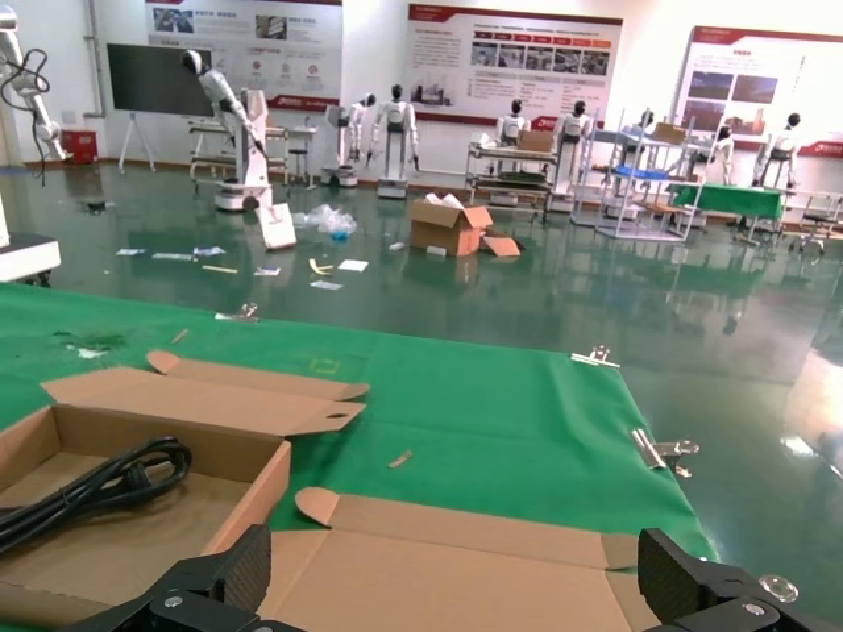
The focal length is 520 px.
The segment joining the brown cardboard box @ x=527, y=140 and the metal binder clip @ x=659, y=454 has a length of 6554 mm.
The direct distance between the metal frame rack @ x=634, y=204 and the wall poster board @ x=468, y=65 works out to 2729 mm.
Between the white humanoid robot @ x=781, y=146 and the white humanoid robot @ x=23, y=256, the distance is 7380 mm.
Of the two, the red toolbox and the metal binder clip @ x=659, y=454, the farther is the red toolbox.
